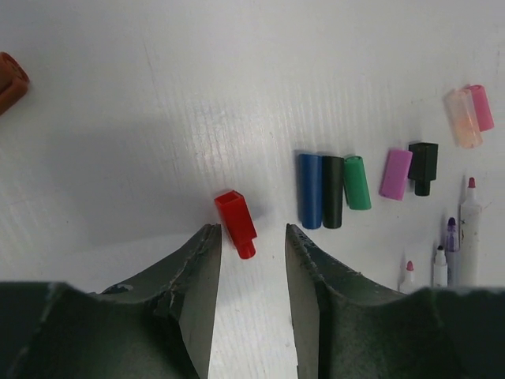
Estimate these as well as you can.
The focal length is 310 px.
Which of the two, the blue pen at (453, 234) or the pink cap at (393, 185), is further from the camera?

blue pen

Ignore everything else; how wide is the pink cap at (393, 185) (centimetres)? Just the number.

1.3

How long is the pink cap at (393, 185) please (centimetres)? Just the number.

3.0

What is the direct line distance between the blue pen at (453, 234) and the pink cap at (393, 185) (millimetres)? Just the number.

77

